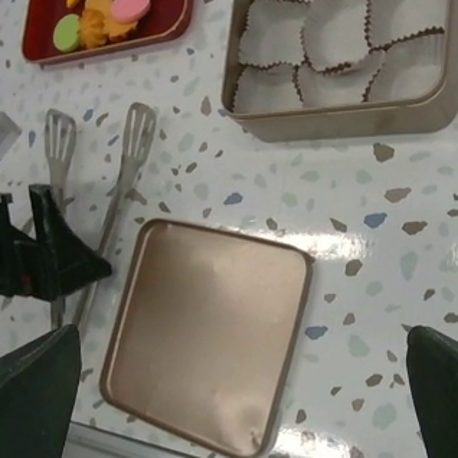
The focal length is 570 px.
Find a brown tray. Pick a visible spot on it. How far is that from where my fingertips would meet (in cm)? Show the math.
Where the fingertips would meet: pixel (242, 337), depth ≈ 14.9 cm
Brown tray: pixel (215, 297), depth ≈ 51.4 cm
Ahead = object depth − fingertip depth = 51.4 − 14.9 = 36.5 cm
Right of the fingertips ≈ -2.8 cm
Down from the fingertips ≈ 0.7 cm
Straight-line distance = √(ahead² + right² + down²) = √(36.5² + (-2.8)² + 0.7²) = 36.6 cm
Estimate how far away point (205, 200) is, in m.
0.54
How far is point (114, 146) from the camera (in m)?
0.61
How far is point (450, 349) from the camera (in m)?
0.12
